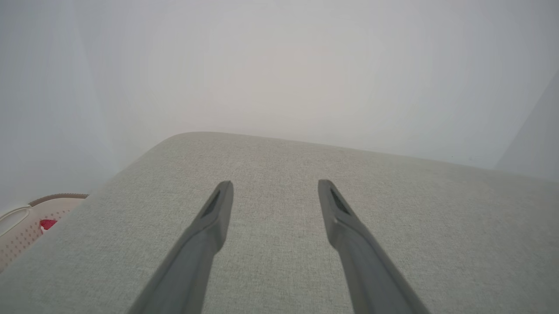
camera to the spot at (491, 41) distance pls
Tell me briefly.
Approximately 521 mm.
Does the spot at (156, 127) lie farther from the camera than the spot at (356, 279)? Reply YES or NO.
YES
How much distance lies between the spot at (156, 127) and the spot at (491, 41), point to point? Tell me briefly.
Just about 998 mm.
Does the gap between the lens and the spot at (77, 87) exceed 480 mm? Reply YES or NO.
YES
